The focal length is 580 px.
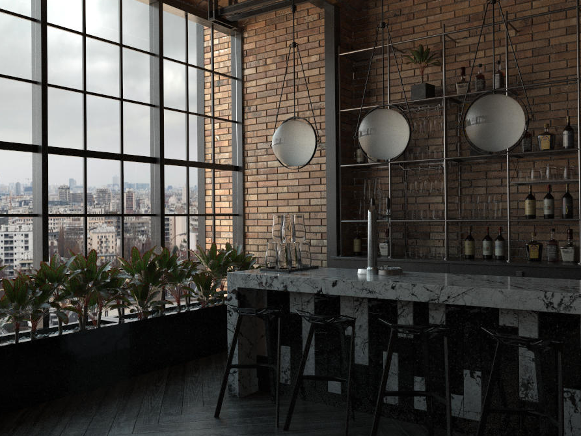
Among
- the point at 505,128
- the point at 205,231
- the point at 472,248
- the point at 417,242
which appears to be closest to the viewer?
the point at 505,128

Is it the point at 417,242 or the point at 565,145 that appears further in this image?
the point at 417,242

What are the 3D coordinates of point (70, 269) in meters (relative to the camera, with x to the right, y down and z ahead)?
(-1.72, 0.40, 4.53)

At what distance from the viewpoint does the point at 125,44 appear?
5.42m

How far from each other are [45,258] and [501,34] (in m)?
4.48

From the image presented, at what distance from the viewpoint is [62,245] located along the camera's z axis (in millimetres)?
4883

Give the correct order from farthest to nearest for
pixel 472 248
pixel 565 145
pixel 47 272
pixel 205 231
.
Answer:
pixel 205 231 > pixel 472 248 > pixel 565 145 > pixel 47 272

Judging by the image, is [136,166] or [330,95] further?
[330,95]

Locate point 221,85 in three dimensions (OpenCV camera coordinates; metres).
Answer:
(-0.77, -1.49, 6.48)

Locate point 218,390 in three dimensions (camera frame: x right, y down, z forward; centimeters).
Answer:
(-54, 130, 435)

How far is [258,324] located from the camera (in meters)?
4.31

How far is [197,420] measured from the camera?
12.2ft

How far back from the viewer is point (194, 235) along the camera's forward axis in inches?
241

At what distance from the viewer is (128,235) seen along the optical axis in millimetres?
5435

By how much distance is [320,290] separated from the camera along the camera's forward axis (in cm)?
374

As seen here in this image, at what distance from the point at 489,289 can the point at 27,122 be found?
372 cm

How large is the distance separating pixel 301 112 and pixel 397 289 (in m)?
3.21

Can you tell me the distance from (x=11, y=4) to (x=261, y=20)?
2758mm

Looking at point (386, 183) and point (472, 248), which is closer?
point (472, 248)

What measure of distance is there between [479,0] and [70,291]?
449 centimetres

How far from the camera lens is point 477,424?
3.37 m

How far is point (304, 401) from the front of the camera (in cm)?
406

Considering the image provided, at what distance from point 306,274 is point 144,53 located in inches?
116
